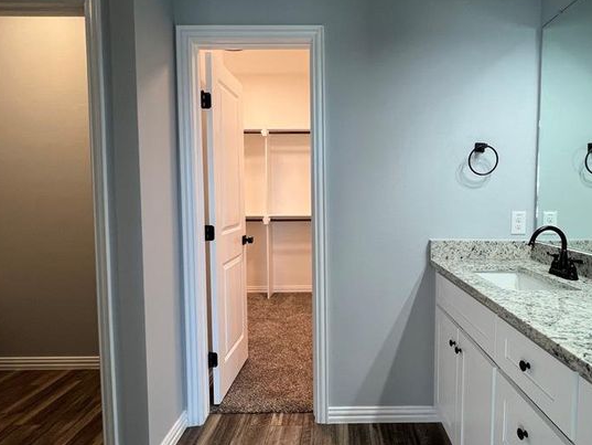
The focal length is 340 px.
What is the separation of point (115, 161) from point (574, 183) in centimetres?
213

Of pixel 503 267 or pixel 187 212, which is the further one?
pixel 187 212

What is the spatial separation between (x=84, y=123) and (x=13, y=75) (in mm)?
532

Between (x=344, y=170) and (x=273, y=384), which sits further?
(x=273, y=384)

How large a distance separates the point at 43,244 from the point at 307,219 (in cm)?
238

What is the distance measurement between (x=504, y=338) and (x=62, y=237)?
2.84 metres

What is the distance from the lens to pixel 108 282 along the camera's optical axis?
1575 millimetres

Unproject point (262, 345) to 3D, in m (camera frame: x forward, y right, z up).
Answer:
(2.94, -0.24, -1.02)

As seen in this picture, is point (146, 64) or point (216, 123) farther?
point (216, 123)

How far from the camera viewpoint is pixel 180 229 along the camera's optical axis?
1935mm

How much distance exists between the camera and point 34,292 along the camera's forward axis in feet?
8.93

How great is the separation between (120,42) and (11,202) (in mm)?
1793

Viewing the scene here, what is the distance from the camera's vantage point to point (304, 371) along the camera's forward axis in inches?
96.8

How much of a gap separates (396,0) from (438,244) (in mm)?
1328

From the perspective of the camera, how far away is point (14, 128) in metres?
2.60

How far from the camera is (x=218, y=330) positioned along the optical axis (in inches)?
83.1

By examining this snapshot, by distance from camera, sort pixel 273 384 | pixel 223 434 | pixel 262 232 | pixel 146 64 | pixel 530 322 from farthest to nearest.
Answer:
pixel 262 232
pixel 273 384
pixel 223 434
pixel 146 64
pixel 530 322

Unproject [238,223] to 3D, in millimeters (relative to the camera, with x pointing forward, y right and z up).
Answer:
(2455, -372, -3)

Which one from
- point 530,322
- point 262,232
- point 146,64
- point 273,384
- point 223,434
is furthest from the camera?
point 262,232

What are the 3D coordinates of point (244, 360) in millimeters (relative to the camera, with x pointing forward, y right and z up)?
(2599, -348, -1008)

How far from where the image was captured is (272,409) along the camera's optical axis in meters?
2.06

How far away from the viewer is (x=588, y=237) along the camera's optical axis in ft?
4.71

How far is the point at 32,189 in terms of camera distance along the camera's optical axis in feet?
8.66
